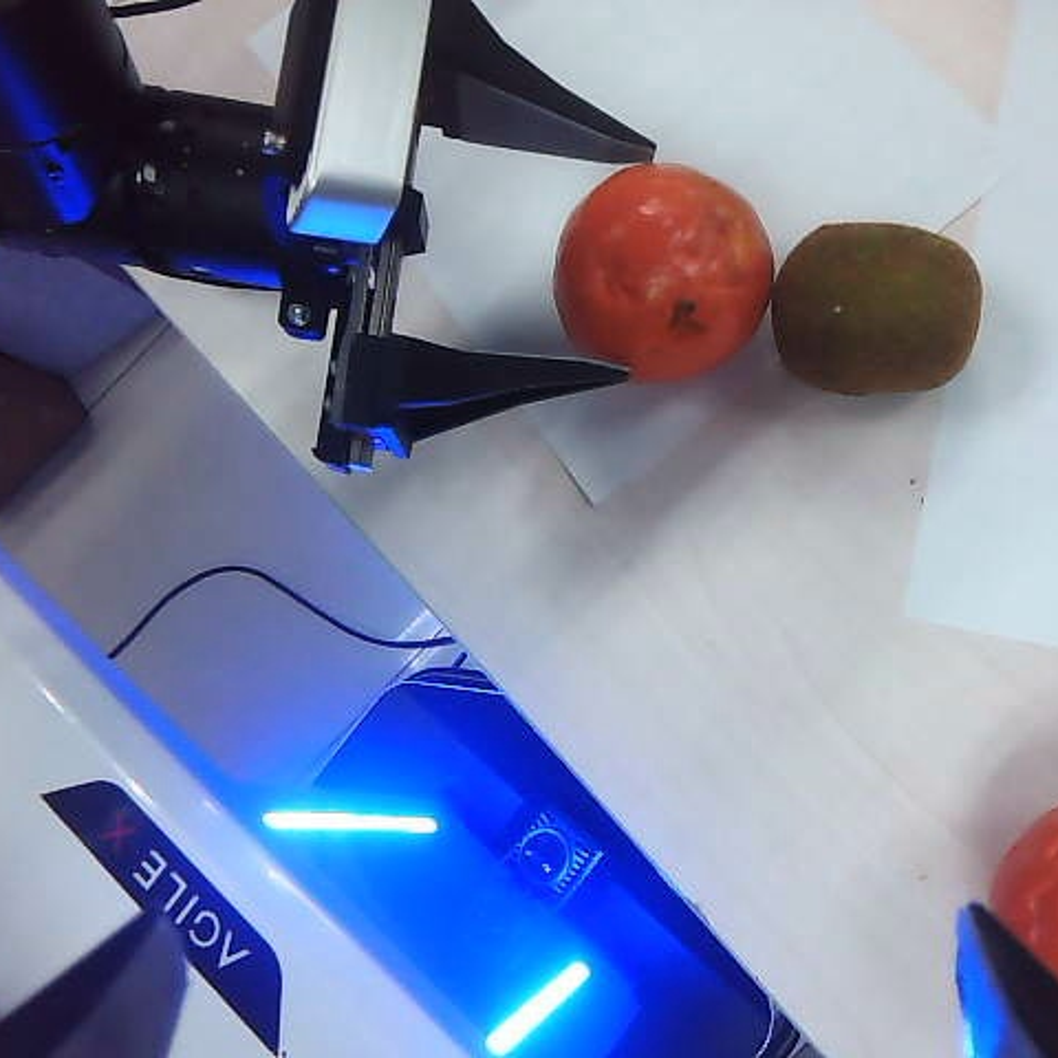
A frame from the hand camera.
What's the grasp width for the fruit? -> Maybe 75 millimeters.
Find the distance between the fruit and the camera. -> It's about 326 millimeters away.
What width must the gripper clear to close on the kiwi? -> 70 millimeters wide.
i need the depth for the kiwi -> Close to 334 millimeters.
